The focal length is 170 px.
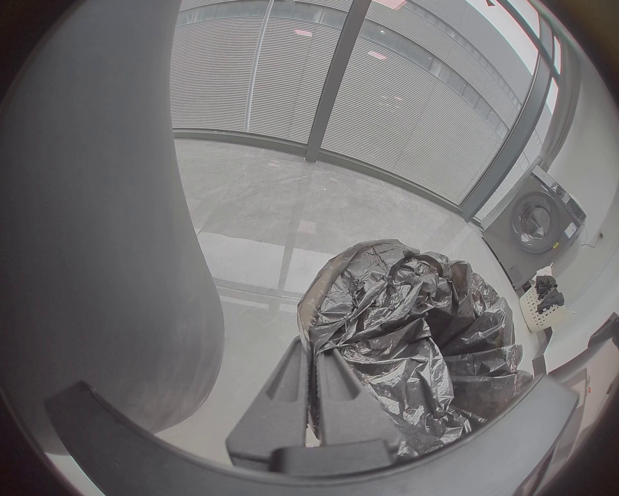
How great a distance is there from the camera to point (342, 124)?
83.4 cm

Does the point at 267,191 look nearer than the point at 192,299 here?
No

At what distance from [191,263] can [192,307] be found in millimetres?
36

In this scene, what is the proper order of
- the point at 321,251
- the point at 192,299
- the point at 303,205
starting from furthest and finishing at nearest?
the point at 303,205 → the point at 321,251 → the point at 192,299

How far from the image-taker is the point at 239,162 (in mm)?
703

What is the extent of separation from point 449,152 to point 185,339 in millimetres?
1519

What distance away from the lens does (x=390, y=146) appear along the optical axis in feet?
2.960

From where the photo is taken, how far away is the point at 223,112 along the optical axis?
2.547 feet

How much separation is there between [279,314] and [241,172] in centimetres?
60.1

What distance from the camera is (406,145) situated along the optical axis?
882mm

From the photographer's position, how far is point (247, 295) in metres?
0.330

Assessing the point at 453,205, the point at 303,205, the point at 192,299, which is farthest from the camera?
the point at 453,205

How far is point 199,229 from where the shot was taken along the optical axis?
16.00 inches

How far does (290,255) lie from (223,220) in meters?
0.226

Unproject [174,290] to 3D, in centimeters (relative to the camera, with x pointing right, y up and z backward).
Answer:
(-8.6, -2.7, -8.7)

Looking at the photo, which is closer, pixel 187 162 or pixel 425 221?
pixel 187 162

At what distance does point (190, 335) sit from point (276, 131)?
111.6cm

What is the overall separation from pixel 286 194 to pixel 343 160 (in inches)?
22.04

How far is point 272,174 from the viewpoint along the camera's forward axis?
68.5 cm

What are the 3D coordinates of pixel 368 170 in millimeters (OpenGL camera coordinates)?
(376, 500, -976)

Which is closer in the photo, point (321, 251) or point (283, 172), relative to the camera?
point (321, 251)

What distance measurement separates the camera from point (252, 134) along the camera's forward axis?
0.883 metres

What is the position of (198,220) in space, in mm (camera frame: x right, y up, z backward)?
(-324, 83, -426)
